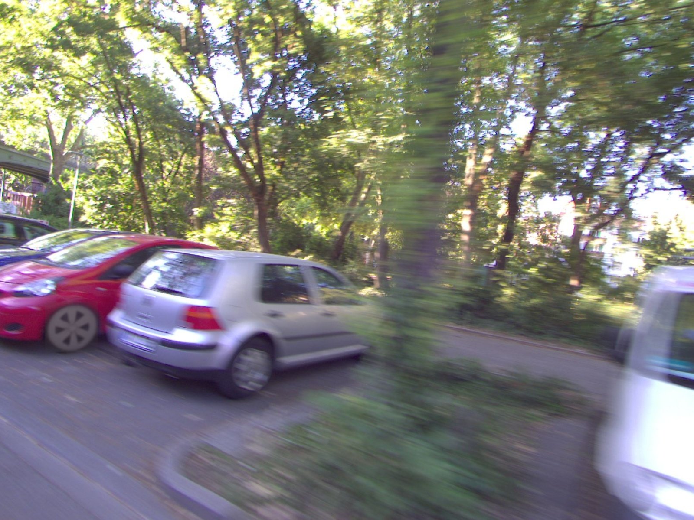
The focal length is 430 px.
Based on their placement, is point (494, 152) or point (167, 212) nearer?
point (494, 152)

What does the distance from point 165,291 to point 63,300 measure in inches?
76.4

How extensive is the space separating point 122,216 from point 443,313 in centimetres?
2718

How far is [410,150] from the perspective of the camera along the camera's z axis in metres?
2.76

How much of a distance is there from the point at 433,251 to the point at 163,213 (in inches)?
968

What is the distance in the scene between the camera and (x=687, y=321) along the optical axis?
3167 mm

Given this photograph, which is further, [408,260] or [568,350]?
[568,350]

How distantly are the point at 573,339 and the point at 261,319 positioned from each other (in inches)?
305

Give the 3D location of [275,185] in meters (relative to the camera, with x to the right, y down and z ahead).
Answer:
(-2.64, -2.67, 16.31)

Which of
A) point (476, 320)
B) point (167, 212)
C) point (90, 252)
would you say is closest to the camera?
point (90, 252)

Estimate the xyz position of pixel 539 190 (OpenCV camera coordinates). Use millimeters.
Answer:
(5165, -1785, 11187)

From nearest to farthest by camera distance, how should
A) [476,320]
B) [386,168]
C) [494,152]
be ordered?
[494,152], [386,168], [476,320]

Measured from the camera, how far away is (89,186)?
1078 inches

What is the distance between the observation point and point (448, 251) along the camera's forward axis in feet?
9.36

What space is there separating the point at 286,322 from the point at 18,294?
314cm

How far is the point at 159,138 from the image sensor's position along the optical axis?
2465 centimetres

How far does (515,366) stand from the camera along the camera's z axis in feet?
22.6

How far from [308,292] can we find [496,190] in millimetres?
10518

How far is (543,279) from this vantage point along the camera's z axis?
11.6 metres

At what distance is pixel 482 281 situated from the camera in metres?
14.2

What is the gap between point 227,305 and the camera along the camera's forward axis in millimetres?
4186

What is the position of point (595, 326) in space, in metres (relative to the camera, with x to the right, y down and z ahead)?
(5.43, 1.40, 9.00)

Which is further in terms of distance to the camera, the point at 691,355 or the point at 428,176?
the point at 691,355
